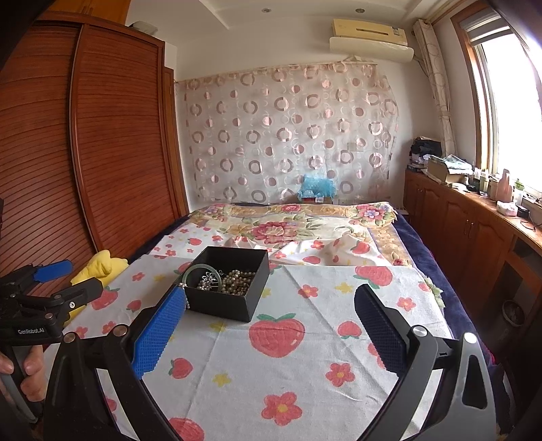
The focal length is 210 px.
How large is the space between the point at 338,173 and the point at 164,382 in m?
2.125

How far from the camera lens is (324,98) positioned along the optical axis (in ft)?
5.573

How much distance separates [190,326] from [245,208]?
127.2 cm

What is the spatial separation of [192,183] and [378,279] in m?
2.327

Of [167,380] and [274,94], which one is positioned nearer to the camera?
[167,380]

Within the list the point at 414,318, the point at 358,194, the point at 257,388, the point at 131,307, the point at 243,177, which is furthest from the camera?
the point at 243,177

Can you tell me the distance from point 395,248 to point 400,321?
1.009 meters

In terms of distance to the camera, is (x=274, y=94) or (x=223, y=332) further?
(x=274, y=94)

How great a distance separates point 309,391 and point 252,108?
7.187 ft

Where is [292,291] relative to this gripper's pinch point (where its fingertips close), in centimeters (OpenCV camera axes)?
(3.8, 7.2, 22.1)

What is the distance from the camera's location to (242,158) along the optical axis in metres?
2.089

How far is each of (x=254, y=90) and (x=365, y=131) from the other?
117.2 cm

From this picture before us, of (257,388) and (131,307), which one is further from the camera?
(131,307)

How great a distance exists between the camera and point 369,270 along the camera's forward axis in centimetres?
37.4

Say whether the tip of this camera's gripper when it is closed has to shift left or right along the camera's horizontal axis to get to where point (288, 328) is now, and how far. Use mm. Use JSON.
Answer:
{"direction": "right", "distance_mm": 25}

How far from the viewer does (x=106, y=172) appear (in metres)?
0.760

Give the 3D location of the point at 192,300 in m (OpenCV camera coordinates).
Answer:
(-0.122, 0.112, 0.299)

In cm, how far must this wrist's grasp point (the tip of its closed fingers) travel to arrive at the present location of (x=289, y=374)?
16.2

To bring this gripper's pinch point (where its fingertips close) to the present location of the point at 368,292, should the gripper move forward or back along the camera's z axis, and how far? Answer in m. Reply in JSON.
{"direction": "back", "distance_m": 0.038}

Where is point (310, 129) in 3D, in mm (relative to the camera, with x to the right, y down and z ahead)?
(400, -979, 1864)

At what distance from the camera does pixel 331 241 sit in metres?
0.998

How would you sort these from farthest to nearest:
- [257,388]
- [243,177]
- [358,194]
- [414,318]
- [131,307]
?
[243,177]
[358,194]
[131,307]
[414,318]
[257,388]

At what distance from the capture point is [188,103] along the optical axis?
1909mm

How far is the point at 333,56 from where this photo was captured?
4.881 ft

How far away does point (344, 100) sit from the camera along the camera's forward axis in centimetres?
166.3

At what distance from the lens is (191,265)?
0.353 metres

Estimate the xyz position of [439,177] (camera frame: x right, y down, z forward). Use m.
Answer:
(1.345, -0.408, 1.211)
